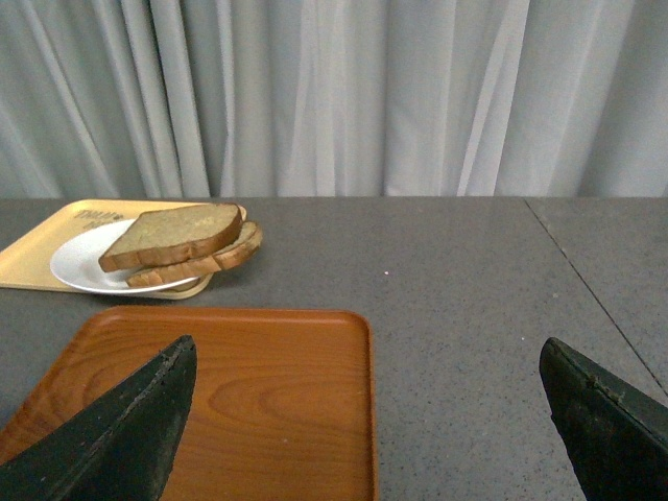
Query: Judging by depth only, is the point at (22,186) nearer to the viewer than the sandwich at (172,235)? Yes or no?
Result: No.
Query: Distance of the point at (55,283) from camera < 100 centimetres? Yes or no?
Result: Yes.
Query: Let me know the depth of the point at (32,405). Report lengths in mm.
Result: 359 millimetres.
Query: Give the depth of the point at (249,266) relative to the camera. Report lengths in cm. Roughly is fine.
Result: 54 centimetres.
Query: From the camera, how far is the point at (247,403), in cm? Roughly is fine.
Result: 36 centimetres.
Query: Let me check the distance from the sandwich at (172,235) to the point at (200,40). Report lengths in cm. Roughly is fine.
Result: 30 centimetres.
